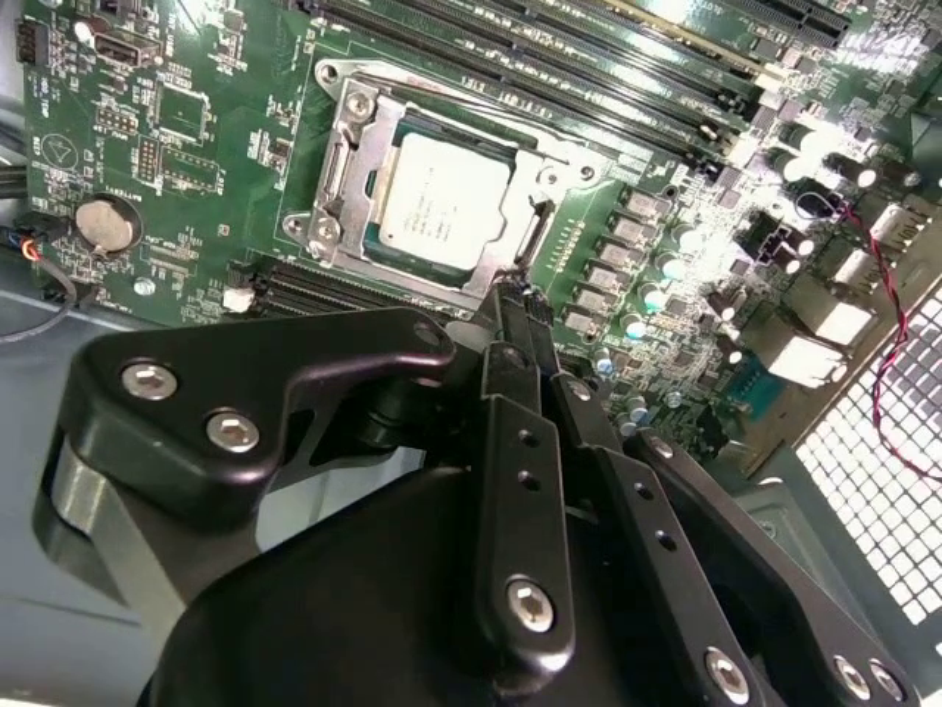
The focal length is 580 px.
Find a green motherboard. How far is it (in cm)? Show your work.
Location: (655, 158)
Opposite edges: (64, 227), (922, 227)
Span in the image = 922 - 64 = 858 px
Actual span ~ 31.5 cm
Depth = focal length * actual span / span in the image = 580 * 31.5 / 858 = 21.3 cm
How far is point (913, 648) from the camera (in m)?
0.166
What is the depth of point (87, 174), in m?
0.209
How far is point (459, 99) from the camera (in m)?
0.194
